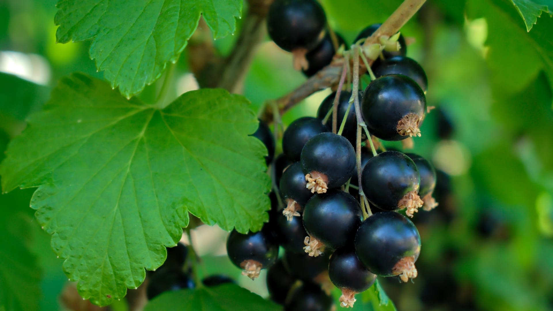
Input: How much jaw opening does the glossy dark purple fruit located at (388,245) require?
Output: 11 mm.
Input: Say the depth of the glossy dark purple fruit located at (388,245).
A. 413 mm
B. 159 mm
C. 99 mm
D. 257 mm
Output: C
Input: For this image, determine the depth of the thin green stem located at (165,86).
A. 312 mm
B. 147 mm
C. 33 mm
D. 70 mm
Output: B
